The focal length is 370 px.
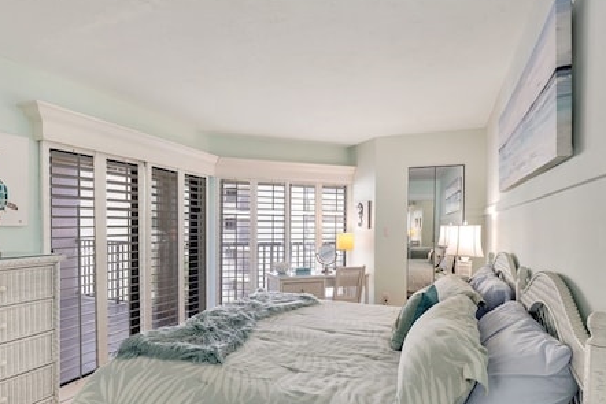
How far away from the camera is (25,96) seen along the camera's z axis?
2.47 meters

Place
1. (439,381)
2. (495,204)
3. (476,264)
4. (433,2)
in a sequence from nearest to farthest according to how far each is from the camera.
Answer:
(439,381)
(433,2)
(495,204)
(476,264)

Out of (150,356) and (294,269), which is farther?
(294,269)

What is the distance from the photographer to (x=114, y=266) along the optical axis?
9.96ft

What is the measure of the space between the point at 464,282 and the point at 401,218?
252cm

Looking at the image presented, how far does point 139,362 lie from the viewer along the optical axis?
1611 mm

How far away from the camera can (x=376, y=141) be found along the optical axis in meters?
4.81

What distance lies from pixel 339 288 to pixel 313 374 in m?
2.71

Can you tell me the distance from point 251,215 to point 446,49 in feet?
9.62

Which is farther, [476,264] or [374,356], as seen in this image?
[476,264]

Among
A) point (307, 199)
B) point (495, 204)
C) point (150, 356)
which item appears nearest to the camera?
point (150, 356)

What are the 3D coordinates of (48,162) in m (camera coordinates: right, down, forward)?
(-1.86, -0.28, 2.56)

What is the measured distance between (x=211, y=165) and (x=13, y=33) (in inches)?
97.8

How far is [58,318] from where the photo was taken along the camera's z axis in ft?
7.21

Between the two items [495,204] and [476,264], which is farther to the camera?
[476,264]

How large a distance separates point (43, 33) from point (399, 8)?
6.55 ft

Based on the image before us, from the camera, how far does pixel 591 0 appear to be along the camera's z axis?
4.26ft

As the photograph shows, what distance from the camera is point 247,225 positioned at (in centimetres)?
469

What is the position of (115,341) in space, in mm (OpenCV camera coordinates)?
(-1639, 1225, 3008)

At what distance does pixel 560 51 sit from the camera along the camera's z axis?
4.63ft

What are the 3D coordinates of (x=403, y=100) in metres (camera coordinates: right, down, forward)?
(0.88, -0.89, 3.47)

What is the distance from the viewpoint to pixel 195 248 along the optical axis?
4190mm

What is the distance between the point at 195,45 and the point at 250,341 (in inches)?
71.2
